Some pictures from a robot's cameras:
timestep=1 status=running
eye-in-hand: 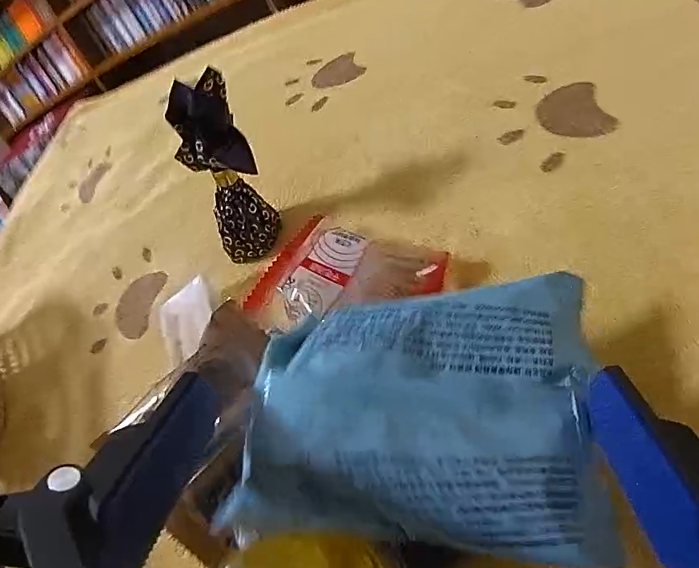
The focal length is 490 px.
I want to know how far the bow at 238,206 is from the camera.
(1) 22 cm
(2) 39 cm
1
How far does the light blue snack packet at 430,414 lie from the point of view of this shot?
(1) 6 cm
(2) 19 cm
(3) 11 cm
3
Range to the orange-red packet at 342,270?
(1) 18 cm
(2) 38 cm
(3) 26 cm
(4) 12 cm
1
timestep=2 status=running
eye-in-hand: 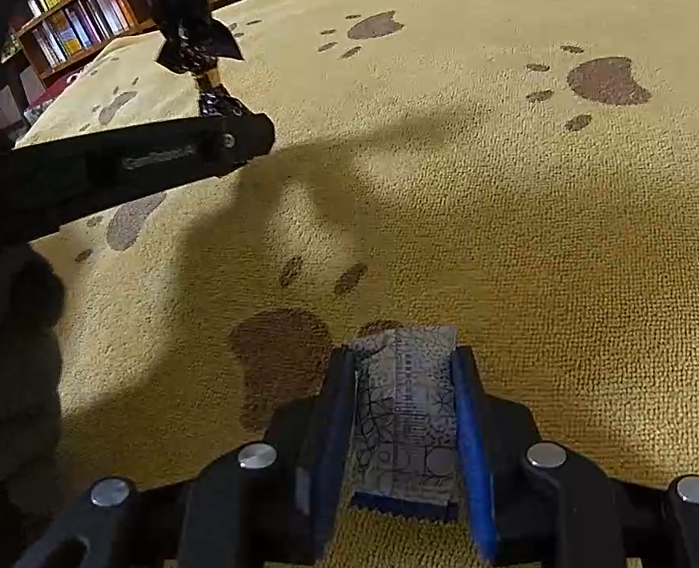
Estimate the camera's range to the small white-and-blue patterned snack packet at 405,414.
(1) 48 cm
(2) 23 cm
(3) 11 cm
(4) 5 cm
3
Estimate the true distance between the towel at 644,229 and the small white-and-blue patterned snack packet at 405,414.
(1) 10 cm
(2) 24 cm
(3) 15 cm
1
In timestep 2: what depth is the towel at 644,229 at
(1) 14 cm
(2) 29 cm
1
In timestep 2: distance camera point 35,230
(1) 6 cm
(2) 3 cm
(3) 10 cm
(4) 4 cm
3
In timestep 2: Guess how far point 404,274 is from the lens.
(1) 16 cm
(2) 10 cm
1
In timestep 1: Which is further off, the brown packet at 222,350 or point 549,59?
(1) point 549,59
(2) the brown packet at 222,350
1
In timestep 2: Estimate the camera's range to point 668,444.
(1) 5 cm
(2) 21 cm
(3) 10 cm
3
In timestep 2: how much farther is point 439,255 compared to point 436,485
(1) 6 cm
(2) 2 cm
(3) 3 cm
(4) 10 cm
1
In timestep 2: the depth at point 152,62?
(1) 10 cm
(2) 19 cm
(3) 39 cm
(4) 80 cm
3
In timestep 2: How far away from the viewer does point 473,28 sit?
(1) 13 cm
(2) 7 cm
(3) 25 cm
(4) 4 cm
3
